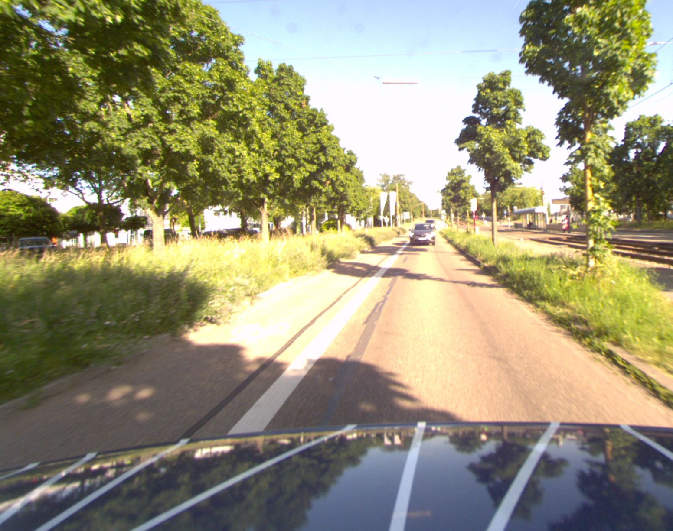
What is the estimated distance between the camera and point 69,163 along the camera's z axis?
15760 mm

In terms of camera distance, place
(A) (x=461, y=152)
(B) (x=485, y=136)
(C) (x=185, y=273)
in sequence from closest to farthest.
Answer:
(C) (x=185, y=273) → (B) (x=485, y=136) → (A) (x=461, y=152)

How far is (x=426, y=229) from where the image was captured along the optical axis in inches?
1112

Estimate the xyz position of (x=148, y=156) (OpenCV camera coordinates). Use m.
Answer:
(-6.84, -4.25, 16.65)

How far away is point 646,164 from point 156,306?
5193cm

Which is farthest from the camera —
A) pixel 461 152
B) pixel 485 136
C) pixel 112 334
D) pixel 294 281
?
pixel 461 152

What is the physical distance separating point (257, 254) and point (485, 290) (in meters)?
6.01

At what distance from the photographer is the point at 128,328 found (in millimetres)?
5835

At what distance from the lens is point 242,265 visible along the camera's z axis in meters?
11.2

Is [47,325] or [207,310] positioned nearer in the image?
[47,325]

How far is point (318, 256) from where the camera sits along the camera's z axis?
46.4ft

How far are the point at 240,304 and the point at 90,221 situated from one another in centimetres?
4121

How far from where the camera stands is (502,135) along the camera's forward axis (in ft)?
47.1

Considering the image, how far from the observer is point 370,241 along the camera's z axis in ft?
86.7

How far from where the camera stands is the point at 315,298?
31.6 feet

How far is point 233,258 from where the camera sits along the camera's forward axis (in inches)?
403

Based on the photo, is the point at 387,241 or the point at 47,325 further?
the point at 387,241

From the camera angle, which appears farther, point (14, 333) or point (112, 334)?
point (112, 334)

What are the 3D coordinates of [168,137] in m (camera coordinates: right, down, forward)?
(-7.06, -5.73, 18.95)

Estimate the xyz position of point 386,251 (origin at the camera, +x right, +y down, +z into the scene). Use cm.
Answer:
(312, -82, 2324)

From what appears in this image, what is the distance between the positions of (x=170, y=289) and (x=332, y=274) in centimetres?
775

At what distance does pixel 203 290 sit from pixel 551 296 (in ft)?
20.9

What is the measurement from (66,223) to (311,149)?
30058mm
